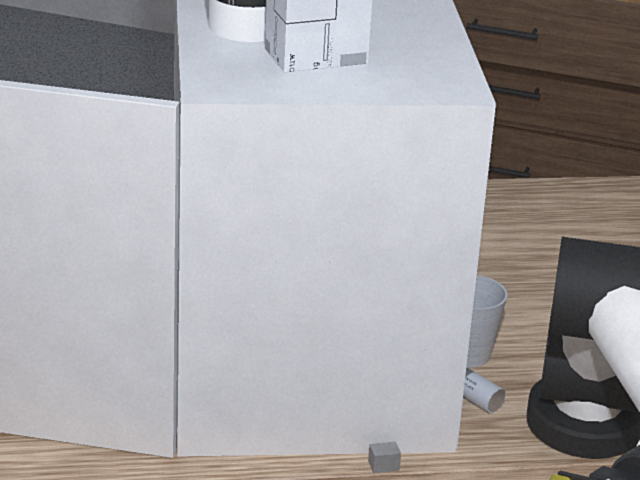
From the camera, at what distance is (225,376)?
1868mm

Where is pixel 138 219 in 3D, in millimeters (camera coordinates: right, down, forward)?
(-190, -21, 1764)

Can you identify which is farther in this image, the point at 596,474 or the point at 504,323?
the point at 504,323

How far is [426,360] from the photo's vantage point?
188.1 cm

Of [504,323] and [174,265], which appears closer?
[174,265]

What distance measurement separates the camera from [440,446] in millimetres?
1943

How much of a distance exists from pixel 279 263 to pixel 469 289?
0.212 m

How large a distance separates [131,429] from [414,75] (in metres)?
0.510

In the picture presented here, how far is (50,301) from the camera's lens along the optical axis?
1834 millimetres

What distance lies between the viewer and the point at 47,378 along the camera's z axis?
1.885 meters

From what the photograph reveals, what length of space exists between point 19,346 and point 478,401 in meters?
0.546

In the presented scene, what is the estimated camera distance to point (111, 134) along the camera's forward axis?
1.720 meters

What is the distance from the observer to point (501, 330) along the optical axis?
7.157 ft

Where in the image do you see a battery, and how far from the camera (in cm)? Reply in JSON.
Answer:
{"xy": [483, 392], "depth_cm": 200.8}

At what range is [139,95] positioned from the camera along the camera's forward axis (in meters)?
4.412

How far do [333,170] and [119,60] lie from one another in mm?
2932

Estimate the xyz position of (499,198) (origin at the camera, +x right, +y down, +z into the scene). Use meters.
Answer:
(0.265, -0.061, 2.496)
